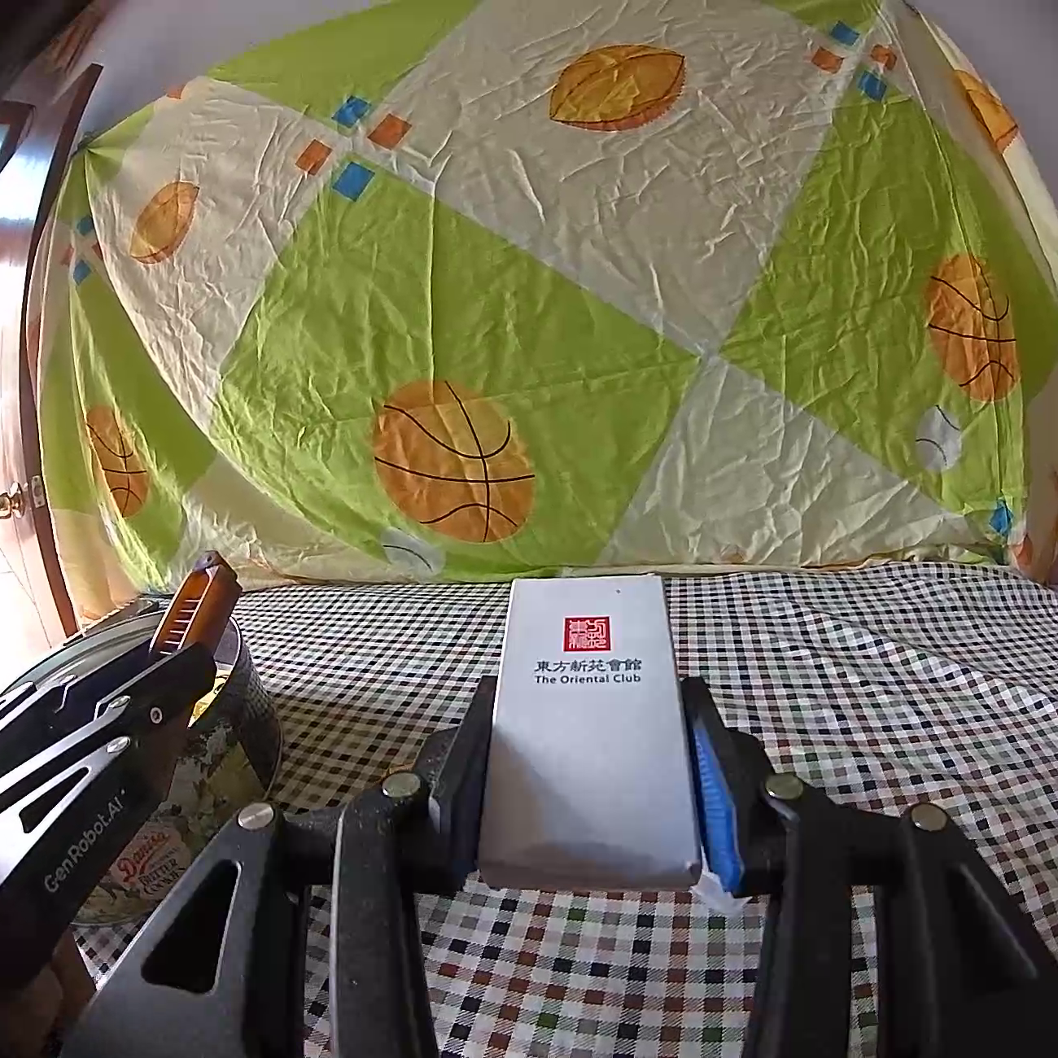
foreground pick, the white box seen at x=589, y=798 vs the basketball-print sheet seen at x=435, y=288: white box
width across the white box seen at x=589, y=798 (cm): 4.0
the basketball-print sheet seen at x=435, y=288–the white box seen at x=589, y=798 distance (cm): 44.3
